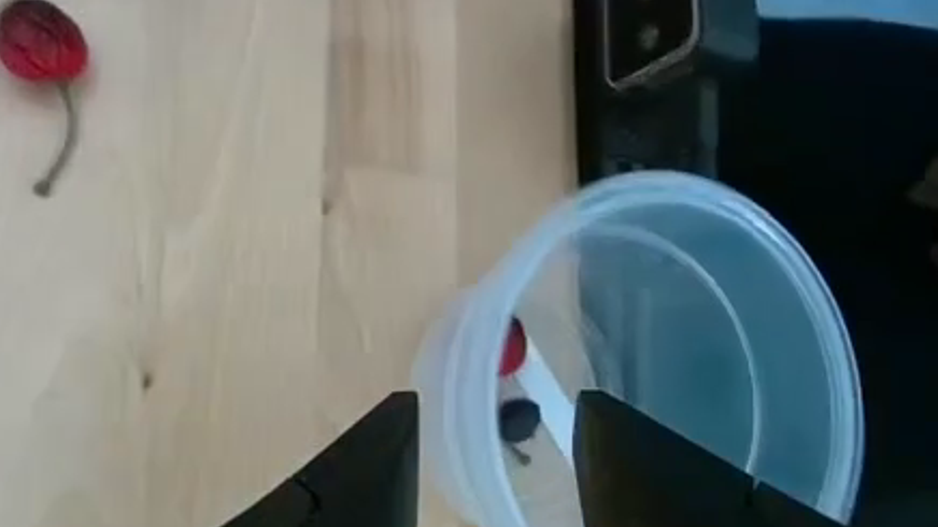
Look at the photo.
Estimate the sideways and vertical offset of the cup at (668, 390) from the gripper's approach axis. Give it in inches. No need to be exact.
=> 3 in to the right and 2 in down.
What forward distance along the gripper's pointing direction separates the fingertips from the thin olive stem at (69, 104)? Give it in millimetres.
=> 108 mm.
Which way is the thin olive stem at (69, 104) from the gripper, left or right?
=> Left.
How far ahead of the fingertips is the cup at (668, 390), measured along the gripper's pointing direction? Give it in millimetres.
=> 123 mm.
